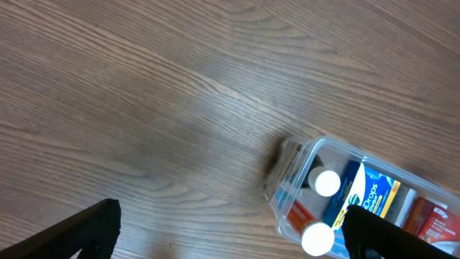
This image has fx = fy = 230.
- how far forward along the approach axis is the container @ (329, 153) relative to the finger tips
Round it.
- 0.25 m.
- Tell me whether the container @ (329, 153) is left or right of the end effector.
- Right.
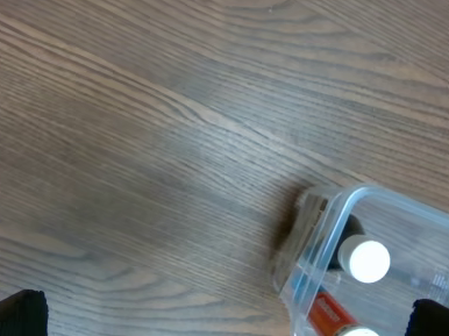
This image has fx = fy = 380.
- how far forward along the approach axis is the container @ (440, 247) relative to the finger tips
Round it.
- 0.25 m.
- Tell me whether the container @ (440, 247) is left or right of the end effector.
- Right.
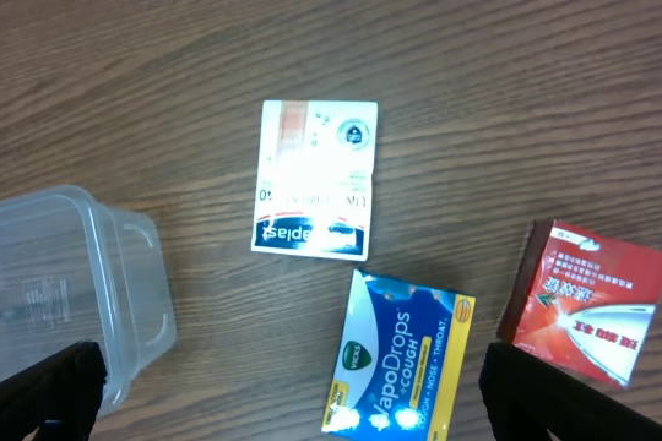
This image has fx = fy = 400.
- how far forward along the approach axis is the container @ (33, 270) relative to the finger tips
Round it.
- 0.22 m.
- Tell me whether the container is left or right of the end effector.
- Left.
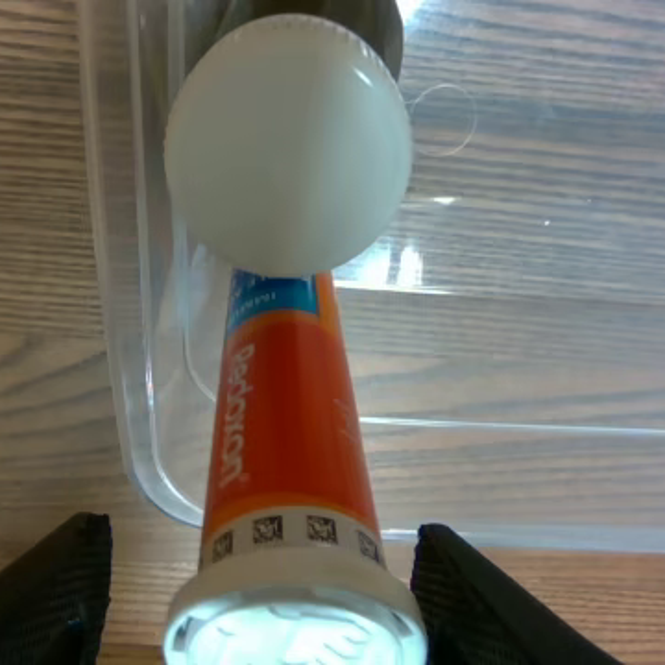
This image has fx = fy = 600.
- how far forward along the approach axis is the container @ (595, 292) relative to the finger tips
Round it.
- 0.12 m.
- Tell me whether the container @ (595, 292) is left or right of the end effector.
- Right.
